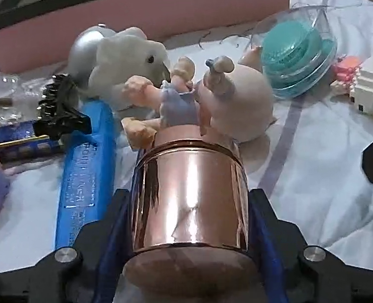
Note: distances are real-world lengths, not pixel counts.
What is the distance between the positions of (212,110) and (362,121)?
0.302 feet

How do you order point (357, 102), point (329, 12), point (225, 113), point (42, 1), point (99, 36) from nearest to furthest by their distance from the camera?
point (225, 113), point (357, 102), point (99, 36), point (42, 1), point (329, 12)

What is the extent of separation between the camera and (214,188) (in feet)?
0.319

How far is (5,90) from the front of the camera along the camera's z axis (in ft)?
0.581

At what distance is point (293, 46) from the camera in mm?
167

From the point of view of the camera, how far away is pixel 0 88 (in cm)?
17.6

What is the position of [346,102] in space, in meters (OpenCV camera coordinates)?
(0.100, -0.028, 0.167)

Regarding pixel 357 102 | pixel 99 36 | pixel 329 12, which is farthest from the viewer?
pixel 329 12

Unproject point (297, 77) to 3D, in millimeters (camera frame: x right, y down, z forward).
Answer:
(67, -43, 168)

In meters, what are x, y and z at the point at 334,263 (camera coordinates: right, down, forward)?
(0.041, 0.032, 0.073)

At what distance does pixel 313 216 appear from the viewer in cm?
12.0

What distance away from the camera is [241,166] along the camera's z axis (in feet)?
0.377

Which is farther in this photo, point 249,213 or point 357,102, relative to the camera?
point 357,102

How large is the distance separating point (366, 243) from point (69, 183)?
13.4 cm

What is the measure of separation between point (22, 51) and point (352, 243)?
0.272m

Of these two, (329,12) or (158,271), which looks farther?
(329,12)

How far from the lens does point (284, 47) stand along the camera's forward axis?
0.169m

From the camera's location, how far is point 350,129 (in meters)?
0.151

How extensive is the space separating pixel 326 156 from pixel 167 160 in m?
0.085

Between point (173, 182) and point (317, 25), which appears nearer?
point (173, 182)

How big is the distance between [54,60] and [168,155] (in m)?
0.190

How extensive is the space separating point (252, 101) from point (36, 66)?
0.202m

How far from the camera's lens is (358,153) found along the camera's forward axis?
0.455ft
